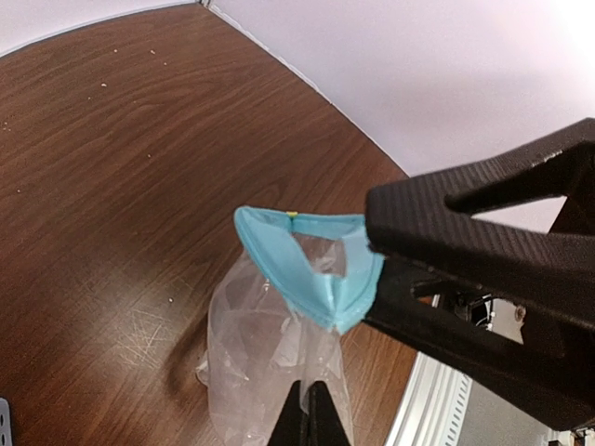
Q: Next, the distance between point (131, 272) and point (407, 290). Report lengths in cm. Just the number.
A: 25.0
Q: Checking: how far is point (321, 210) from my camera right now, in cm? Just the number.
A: 40.3
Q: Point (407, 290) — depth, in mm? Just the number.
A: 77
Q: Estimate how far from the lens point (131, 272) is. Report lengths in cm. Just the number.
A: 24.8
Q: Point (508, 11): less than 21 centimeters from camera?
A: no
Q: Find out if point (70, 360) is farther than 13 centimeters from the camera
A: yes
